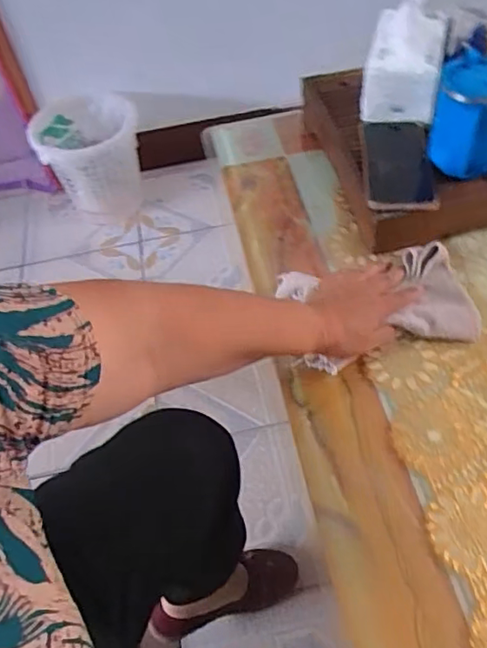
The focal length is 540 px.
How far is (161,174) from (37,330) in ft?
4.27

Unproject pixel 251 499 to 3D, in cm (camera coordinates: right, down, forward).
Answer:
(1.4, 31.4, 95.6)

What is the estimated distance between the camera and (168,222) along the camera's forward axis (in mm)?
1430

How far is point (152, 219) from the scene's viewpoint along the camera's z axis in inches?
56.23

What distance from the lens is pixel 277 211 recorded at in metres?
0.73

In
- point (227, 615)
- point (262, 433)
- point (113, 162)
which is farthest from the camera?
point (113, 162)

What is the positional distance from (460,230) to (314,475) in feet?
1.19

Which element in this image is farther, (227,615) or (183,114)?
(183,114)

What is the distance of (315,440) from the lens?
525 millimetres

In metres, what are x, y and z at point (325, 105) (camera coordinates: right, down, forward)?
(0.118, -0.315, 0.794)

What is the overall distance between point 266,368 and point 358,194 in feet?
1.59

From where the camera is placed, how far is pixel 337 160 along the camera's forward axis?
0.73 meters

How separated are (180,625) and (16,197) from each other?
123.8cm

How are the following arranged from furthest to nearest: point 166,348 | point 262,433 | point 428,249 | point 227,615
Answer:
point 262,433
point 227,615
point 428,249
point 166,348

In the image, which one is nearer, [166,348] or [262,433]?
[166,348]

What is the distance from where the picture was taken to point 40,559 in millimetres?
306

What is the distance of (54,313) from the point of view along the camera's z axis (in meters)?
0.32

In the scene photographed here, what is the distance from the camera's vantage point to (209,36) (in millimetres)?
1131

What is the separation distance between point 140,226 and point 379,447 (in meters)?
1.08

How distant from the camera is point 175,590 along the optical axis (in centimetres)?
72.4

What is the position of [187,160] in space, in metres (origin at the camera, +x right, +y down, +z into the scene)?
(-0.156, -0.455, 1.532)

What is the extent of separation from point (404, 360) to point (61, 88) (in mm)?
1209

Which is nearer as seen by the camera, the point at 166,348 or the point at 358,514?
the point at 166,348
